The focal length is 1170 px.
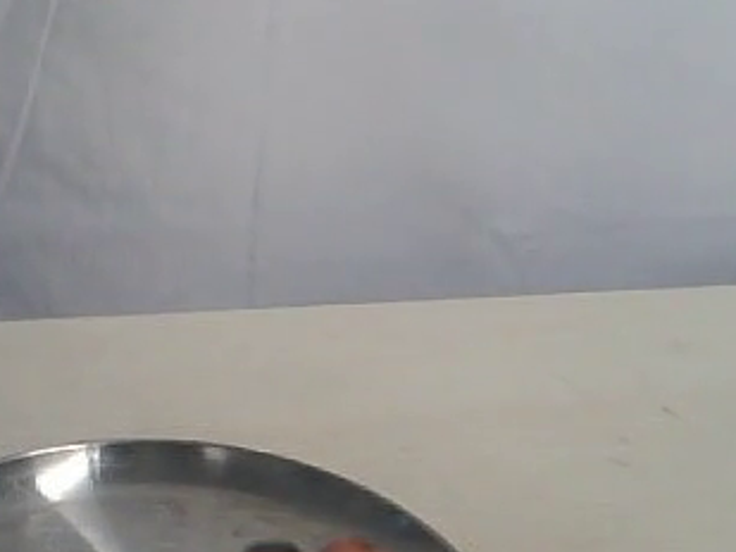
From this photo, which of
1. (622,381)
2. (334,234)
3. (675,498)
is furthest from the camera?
(334,234)

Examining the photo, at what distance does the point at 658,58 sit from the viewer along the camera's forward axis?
0.948 metres

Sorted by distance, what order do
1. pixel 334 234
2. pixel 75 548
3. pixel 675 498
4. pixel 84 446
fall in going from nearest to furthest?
pixel 75 548
pixel 84 446
pixel 675 498
pixel 334 234

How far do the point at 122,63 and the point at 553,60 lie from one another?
0.331 metres

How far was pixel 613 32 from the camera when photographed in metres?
0.924

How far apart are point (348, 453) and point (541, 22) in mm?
437

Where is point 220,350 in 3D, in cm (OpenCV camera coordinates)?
(-8.8, 4.5, 69.3)

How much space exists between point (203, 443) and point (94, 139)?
346mm

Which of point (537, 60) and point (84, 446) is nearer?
point (84, 446)

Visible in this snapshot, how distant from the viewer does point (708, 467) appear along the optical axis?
0.638 metres

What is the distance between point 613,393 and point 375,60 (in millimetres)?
310

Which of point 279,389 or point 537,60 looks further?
point 537,60

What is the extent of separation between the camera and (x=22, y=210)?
0.816 meters

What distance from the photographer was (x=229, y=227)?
88.1 centimetres

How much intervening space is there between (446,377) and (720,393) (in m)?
0.173

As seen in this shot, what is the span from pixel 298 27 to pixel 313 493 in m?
0.416

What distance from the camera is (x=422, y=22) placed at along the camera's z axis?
34.13 inches

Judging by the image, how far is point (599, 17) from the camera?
91.5 centimetres

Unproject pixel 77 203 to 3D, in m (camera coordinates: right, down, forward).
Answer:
(-0.207, -0.052, 0.829)

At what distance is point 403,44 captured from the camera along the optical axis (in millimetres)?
869

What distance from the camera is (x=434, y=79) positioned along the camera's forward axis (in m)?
0.890

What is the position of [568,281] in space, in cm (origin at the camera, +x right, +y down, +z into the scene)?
(16.9, 0.5, 100.8)

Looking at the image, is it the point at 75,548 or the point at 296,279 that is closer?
the point at 75,548
